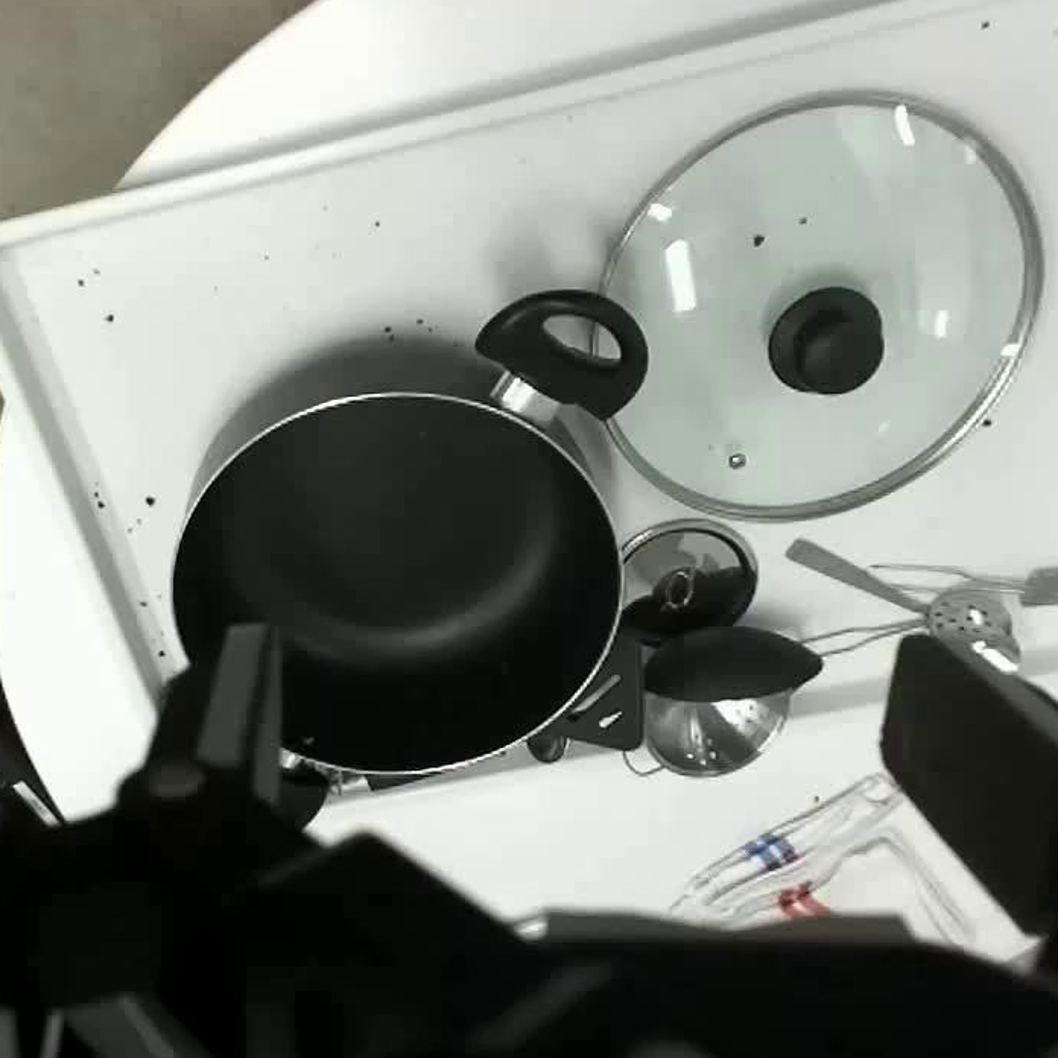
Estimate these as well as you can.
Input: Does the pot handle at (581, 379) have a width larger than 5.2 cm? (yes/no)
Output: yes
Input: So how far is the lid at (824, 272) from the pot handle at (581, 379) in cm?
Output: 19.2 cm
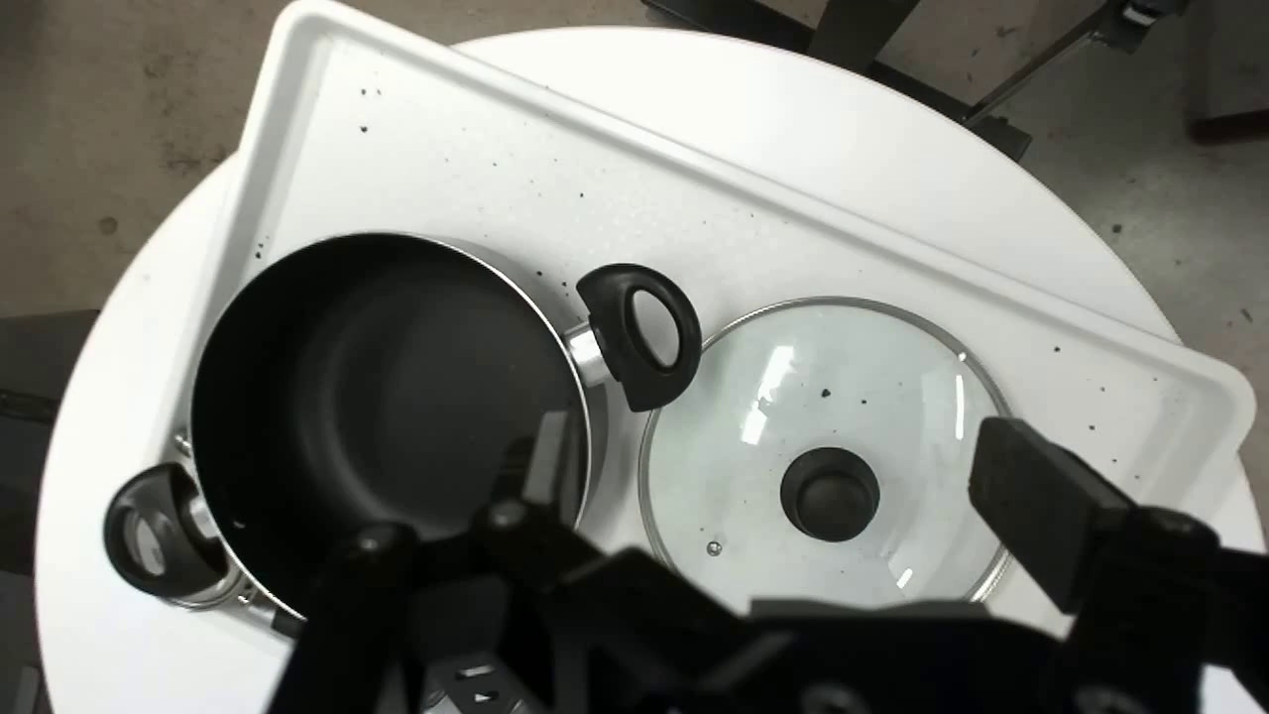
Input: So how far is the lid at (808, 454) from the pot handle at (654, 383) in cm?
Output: 13.2 cm
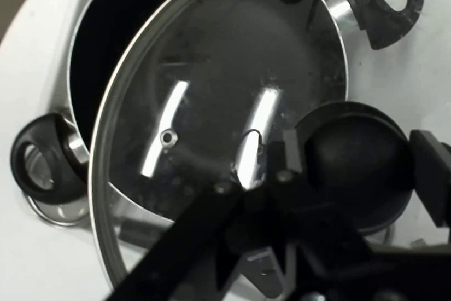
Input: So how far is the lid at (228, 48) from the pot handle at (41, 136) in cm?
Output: 23.4 cm
